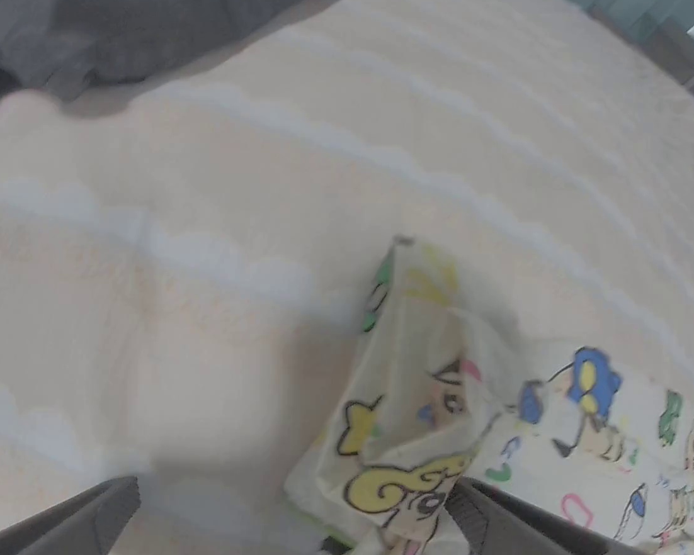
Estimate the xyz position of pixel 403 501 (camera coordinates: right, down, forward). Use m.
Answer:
(0.016, 0.055, 0.070)

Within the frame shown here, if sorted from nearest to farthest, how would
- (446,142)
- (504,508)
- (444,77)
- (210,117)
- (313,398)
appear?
(504,508) → (313,398) → (210,117) → (446,142) → (444,77)

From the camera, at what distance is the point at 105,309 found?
0.09 m

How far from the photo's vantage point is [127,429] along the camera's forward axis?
0.245 ft

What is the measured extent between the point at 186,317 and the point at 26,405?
0.06 metres

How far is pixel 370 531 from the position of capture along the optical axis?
0.08m

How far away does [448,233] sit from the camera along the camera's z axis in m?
0.14

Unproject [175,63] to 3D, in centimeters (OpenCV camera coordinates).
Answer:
(-7.5, -10.4, 12.7)

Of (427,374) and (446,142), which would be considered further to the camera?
(446,142)

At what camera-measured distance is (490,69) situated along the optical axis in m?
0.23

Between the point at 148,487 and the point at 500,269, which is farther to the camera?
the point at 500,269

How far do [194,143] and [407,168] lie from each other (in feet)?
0.30

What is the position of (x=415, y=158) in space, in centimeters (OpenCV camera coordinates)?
(3.3, -5.6, 15.3)

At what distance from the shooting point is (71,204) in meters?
0.09

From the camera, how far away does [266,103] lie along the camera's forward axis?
0.458 ft

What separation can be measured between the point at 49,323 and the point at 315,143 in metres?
0.12

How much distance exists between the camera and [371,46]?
187 mm

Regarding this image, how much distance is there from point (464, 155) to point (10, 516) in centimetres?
24.1

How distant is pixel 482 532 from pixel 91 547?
0.10m

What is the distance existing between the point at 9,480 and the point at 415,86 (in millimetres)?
256

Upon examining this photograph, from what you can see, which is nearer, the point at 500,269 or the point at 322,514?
the point at 322,514

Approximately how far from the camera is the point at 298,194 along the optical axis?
0.12 m

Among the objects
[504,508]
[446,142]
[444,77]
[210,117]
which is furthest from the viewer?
[444,77]
